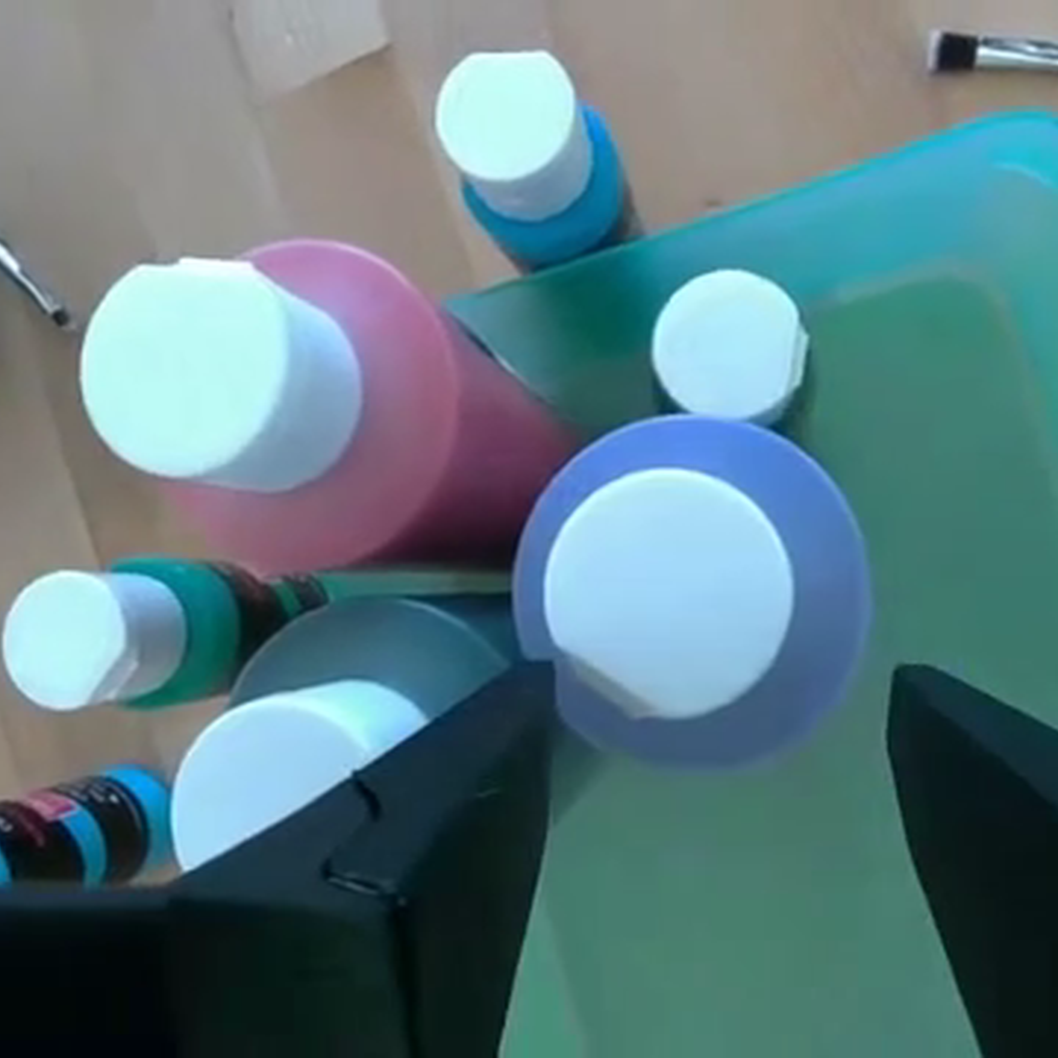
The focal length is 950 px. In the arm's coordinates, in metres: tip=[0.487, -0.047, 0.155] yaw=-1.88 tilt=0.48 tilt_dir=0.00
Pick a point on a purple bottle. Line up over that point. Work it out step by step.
Purple bottle: at (692, 586)
Going straight down, the gripper lands at: (719, 704)
Error right in the picture ≈ -0.002 m
Error up in the picture ≈ 0.013 m
Picture right, in the arm's axes = (cos(yaw), sin(yaw)) = (cos(-1.88), sin(-1.88)) = (-0.304, -0.953)
Picture up, in the arm's axes = (-sin(yaw), cos(yaw)) = (0.953, -0.304)
Move = error right × picture right + error up × picture up = -0.002 × (-0.304, -0.953) + 0.013 × (0.953, -0.304) = (0.013, -0.002) m
New position = tip + move = (0.487, -0.047) + (0.013, -0.002) = (0.500, -0.049) m
Distance to move = √(0.013² + (-0.002)²) = 0.013 m
Lined up to begin with (within 0.02 m)? 0.013 < 0.02, so yes
